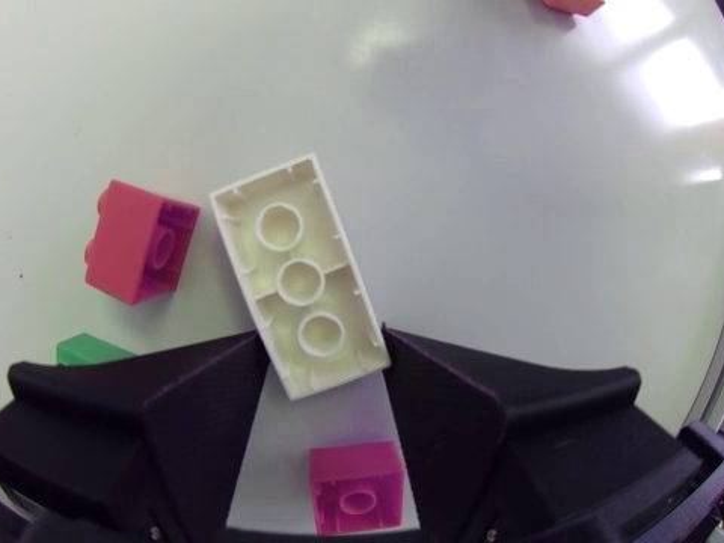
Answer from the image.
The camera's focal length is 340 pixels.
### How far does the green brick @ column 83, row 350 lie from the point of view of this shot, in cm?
9.0 cm

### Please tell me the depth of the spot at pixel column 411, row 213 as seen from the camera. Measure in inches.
4.5 in

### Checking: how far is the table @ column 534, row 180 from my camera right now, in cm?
12.0 cm

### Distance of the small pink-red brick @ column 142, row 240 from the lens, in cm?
7.6 cm

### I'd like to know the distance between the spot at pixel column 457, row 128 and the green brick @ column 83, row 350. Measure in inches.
6.2 in

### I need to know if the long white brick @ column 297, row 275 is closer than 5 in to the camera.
Yes

